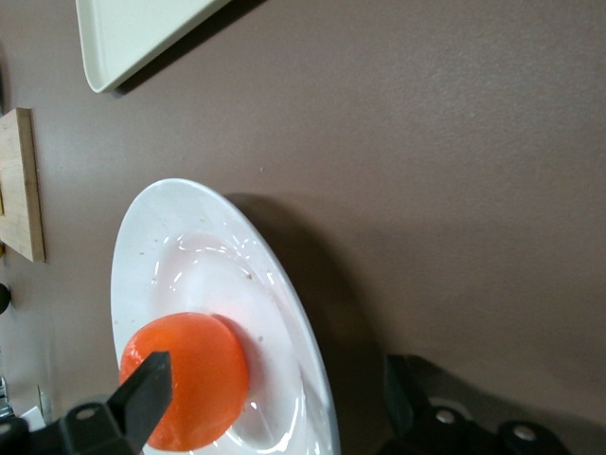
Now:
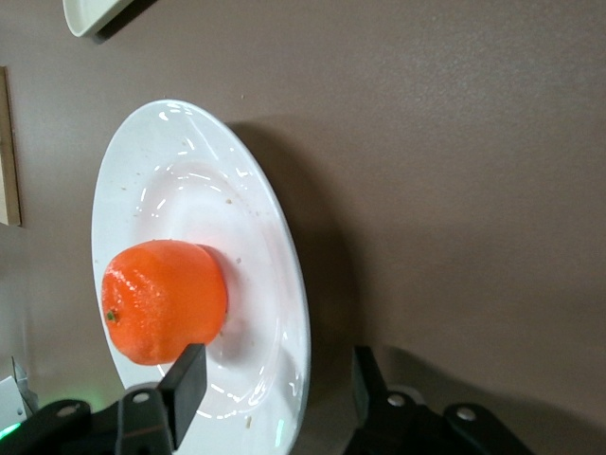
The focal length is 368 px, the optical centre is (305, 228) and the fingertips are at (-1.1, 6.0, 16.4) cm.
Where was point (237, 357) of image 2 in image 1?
[260, 435]
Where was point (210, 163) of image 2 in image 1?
[224, 238]
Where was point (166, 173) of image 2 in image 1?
[182, 244]
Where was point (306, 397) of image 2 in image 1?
out of view
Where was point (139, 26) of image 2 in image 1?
[157, 85]
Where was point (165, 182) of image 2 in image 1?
[181, 254]
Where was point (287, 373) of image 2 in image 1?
out of view
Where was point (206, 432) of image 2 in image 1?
out of view
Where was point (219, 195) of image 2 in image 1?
[235, 271]
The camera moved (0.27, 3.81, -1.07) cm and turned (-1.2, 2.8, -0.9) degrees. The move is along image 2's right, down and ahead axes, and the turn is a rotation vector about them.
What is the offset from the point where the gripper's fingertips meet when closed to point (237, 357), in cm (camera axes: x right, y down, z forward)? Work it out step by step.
Match in image 1: (260, 435)
Lens distortion: small
Corrected for the turn = (260, 435) rotated by (1.2, -2.8, 0.9) degrees = (239, 426)
Parallax in y = 426 - 357 = 69 px
Pixels from centre = 426 - 228 = 198 px
Depth = (focal length * move down - pixels from centre * move ahead) / parallax = (368 * 3.81 - 198 * (-1.07)) / 69 = (1402.08 - (-211.86)) / 69 = 1613.94 / 69 = 23.4 cm
Right of the camera = (x - centre x) * depth / focal length = (237 - 305) * 23.4 / 368 = -4.3 cm
Down from the camera = (y - centre y) * depth / focal length = (357 - 228) * 23.4 / 368 = 8.2 cm
Offset = (right, down, depth) - fingertips = (-4.3, 8.2, 23.4) - (-1.1, 6.0, 16.4) = (-3.2, 2.2, 7.0) cm
If I closed now, would that point be between the fingertips? no
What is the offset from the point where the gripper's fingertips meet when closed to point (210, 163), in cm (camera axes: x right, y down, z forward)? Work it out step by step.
Match in image 1: (224, 238)
Lens distortion: small
Corrected for the turn = (224, 238) rotated by (1.2, -2.8, 0.9) degrees = (205, 229)
Parallax in y = 229 - 163 = 66 px
Pixels from centre = 229 - 228 = 1 px
Depth = (focal length * move down - pixels from centre * move ahead) / parallax = (368 * 3.81 - 1 * (-1.07)) / 66 = (1402.08 - (-1.07)) / 66 = 1403.15 / 66 = 21.3 cm
Right of the camera = (x - centre x) * depth / focal length = (210 - 305) * 21.3 / 368 = -5.5 cm
Down from the camera = (y - centre y) * depth / focal length = (163 - 228) * 21.3 / 368 = -3.8 cm
Offset = (right, down, depth) - fingertips = (-5.5, -3.8, 21.3) - (-1.1, 6.0, 16.4) = (-4.4, -9.8, 4.9) cm
If I closed now, would that point be between the fingertips? no
